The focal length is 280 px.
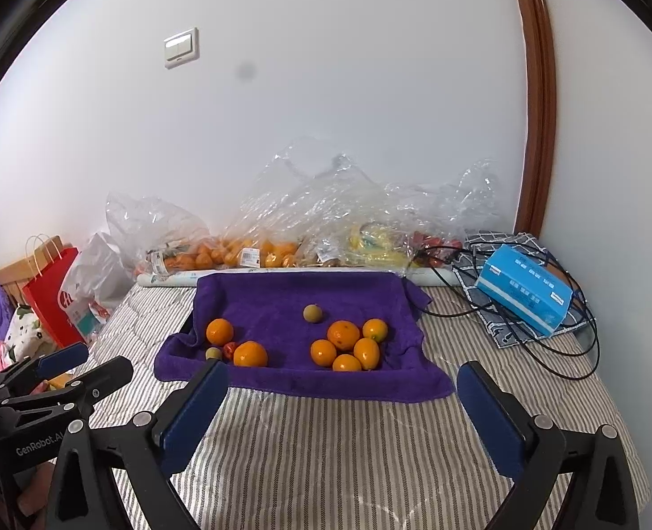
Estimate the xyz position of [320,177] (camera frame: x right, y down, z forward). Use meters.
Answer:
(-0.012, -0.178, 0.543)

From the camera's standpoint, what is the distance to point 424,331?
14.78 inches

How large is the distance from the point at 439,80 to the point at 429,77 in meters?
0.02

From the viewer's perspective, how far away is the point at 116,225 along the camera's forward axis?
38.6 cm

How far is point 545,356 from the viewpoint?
29.5cm

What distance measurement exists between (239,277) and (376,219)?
268 mm

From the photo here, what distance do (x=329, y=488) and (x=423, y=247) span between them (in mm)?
411

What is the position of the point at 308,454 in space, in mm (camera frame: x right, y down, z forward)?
(-21, 196, 238)

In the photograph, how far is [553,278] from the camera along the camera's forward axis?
326 mm

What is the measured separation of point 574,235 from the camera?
1.313 ft

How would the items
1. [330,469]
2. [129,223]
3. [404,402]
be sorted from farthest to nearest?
[129,223] → [404,402] → [330,469]

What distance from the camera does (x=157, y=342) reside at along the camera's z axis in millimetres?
392

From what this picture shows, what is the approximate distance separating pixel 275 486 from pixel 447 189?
1.799ft

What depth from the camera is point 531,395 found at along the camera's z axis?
0.25 m

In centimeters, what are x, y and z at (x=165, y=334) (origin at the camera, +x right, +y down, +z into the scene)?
(-28.0, 11.5, 40.7)

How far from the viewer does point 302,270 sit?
18.71 inches

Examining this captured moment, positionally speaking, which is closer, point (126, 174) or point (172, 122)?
point (172, 122)

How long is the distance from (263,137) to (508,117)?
21.50 inches

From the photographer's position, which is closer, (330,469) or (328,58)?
(330,469)

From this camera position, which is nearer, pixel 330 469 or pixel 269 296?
pixel 330 469

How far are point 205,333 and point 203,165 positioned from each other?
379 mm

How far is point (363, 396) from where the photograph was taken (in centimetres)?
28.9

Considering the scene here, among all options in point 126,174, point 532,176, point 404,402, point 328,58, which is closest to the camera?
point 404,402
